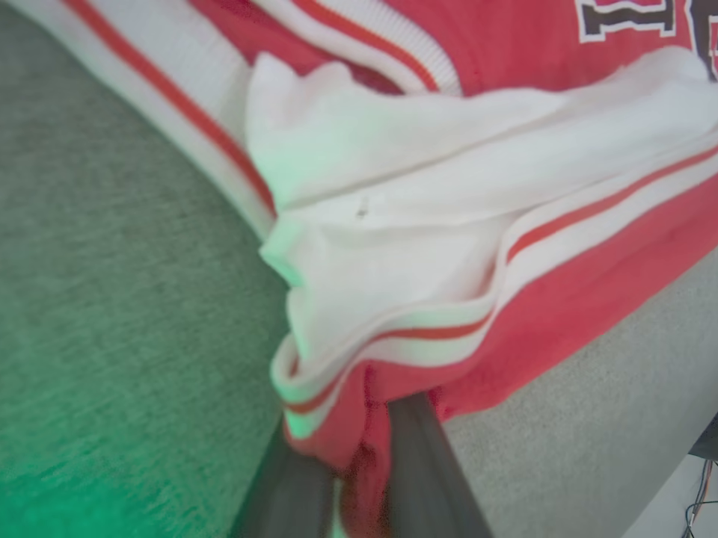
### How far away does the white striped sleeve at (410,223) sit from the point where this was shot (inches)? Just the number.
3.3

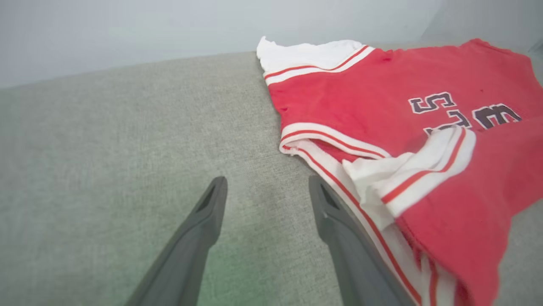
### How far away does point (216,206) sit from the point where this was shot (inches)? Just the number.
3.5

